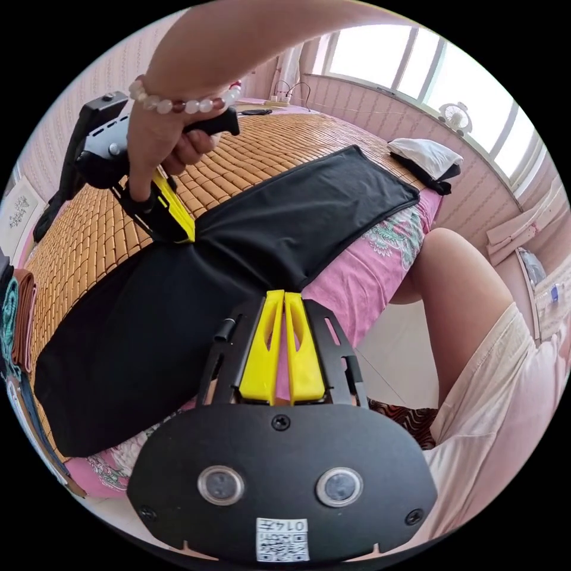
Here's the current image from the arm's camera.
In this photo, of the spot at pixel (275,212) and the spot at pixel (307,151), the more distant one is the spot at pixel (307,151).
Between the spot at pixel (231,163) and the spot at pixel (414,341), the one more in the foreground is the spot at pixel (231,163).
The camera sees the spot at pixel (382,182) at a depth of 352mm.
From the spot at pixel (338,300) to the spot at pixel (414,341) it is 951mm.
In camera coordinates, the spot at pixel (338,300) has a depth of 210mm.
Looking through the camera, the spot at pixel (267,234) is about 229mm away.
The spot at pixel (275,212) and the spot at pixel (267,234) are 51mm apart.
